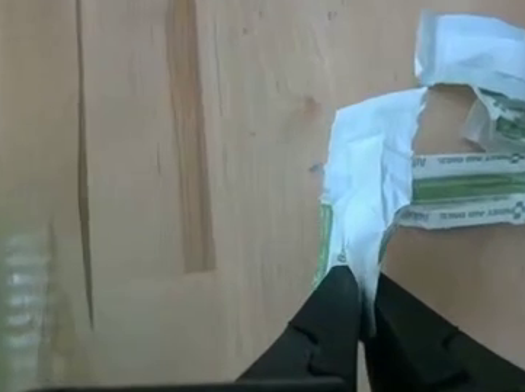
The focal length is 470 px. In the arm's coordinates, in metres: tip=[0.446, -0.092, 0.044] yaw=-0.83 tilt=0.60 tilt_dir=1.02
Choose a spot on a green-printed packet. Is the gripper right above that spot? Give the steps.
Green-printed packet: at (349, 253)
Spot straight below the gripper: (373, 294)
Offset right in the image: about -0.002 m
Offset up in the image: about 0.008 m
Image right, in the arm's axes = (cos(yaw), sin(yaw)) = (cos(-0.83), sin(-0.83)) = (0.675, -0.738)
Image up, in the arm's axes = (-sin(yaw), cos(yaw)) = (0.738, 0.675)
Move = offset right * image right + offset up * image up = -0.002 * (0.675, -0.738) + 0.008 * (0.738, 0.675) = (0.005, 0.007) m
New position = tip + move = (0.446, -0.092) + (0.005, 0.007) = (0.451, -0.085) m
Distance to move = sqrt(0.005^2 + 0.007^2) = 0.009 m
Lined up (within 0.02 m)? 0.009 < 0.02, so yes
